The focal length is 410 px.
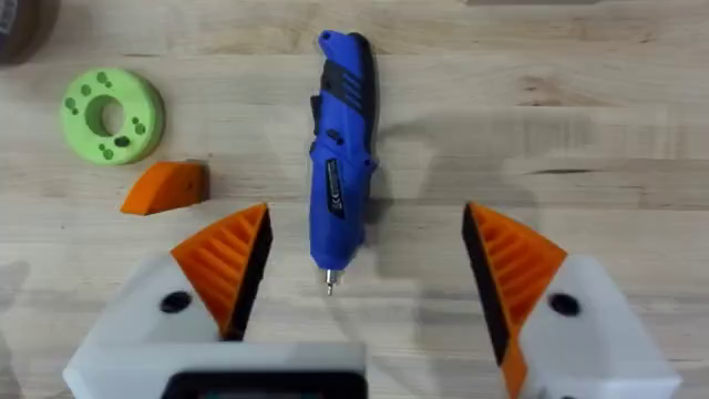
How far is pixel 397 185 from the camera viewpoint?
375 millimetres

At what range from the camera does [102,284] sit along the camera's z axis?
15.75 inches

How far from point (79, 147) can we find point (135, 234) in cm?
9.3

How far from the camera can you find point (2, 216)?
0.400 metres

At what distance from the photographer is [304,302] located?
0.389 meters

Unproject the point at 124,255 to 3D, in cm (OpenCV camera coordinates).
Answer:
(-22.9, 6.1, 39.6)

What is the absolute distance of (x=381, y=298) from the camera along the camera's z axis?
384 mm

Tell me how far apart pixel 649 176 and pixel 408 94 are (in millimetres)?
227

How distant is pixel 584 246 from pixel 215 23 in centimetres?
39.5

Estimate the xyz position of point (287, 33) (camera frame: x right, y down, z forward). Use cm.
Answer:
(-6.6, -14.6, 37.1)

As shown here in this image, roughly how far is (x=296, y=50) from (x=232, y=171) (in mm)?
127

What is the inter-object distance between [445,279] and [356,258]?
0.086 meters

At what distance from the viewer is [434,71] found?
36.6 centimetres

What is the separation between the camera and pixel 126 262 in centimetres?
39.7

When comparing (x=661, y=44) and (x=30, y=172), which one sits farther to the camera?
(x=30, y=172)

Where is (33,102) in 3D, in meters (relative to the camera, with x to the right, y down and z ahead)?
(-0.313, -0.087, 0.390)

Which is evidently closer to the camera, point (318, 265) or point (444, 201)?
point (318, 265)

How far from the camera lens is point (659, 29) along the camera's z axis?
0.352 metres

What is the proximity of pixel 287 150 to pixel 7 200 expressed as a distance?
0.284 metres

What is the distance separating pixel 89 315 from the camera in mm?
404

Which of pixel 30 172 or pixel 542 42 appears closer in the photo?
pixel 542 42
